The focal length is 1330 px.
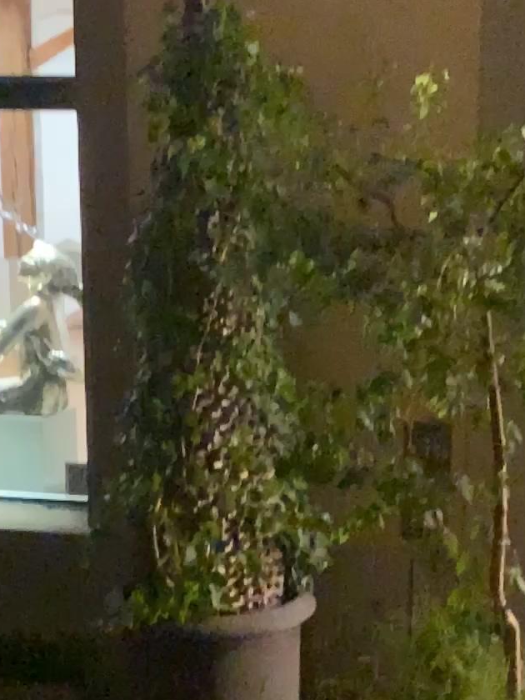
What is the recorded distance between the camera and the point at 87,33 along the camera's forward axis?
13.7 feet

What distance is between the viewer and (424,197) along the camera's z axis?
8.52 feet

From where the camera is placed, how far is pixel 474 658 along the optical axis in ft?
9.55

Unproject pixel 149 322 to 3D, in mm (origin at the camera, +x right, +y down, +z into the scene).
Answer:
(-297, -73, 3554)

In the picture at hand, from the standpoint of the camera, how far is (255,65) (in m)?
3.53

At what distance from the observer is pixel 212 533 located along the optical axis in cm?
347

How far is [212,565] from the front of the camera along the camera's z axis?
11.4 feet

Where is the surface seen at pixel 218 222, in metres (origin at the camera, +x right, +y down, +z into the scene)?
(-0.11, -0.32, 3.43)

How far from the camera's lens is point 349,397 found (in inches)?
125

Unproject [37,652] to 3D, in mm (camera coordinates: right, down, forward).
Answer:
(-765, 1028, 4501)

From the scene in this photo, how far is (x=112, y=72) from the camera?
4.11m

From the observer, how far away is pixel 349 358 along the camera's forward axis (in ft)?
10.8
